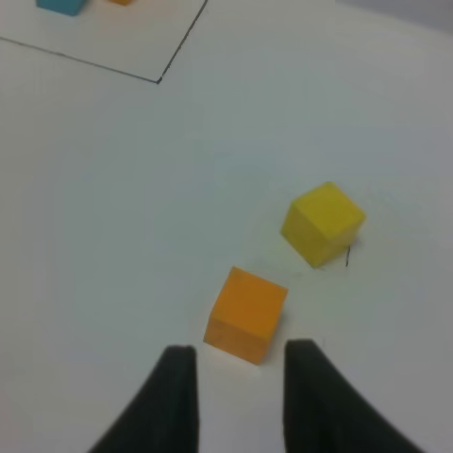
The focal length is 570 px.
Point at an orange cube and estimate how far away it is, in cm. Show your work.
Position in the image: (246, 311)
Endpoints: (230, 353), (261, 278)
Size in pixels = sqrt((261 - 230)^2 + (353 - 278)^2) = 81 px
Real size: about 5.4 cm
Distance = focal length * real size / size in pixels = 570 * 5.4 / 81 = 38.0 cm
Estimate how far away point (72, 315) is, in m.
0.38
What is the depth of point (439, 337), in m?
0.41
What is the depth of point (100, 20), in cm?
58.5
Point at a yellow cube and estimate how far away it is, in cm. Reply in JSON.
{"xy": [321, 223], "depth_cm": 41.0}
